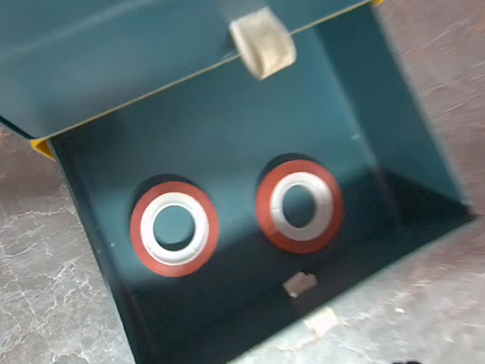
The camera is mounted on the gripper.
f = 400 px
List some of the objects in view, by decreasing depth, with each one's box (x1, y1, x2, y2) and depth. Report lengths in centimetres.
- red and white ring: [256, 159, 343, 254]; 25.0 cm
- red and white ring: [130, 181, 219, 278]; 23.6 cm

